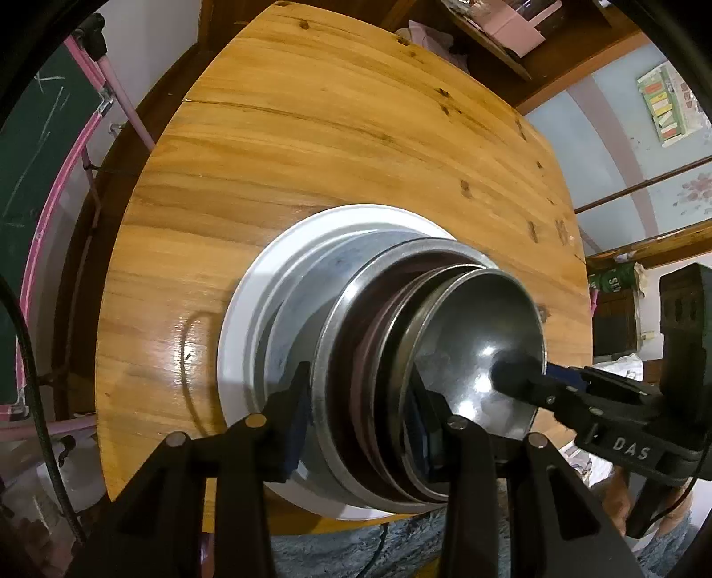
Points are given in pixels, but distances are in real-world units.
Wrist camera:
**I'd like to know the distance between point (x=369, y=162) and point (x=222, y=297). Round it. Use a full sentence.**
The Euclidean distance from point (x=369, y=162) to point (x=222, y=297) measures 16 cm.

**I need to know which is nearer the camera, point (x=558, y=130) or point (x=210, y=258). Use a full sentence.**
For point (x=558, y=130) versus point (x=210, y=258), closer to the camera is point (x=210, y=258).

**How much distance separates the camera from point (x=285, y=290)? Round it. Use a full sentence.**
Point (x=285, y=290) sits 15 cm from the camera.

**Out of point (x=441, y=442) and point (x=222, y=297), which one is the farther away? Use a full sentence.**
Between point (x=441, y=442) and point (x=222, y=297), the more distant from the lens is point (x=222, y=297).

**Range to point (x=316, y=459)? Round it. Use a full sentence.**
From the lens, point (x=316, y=459) is about 14 cm away.

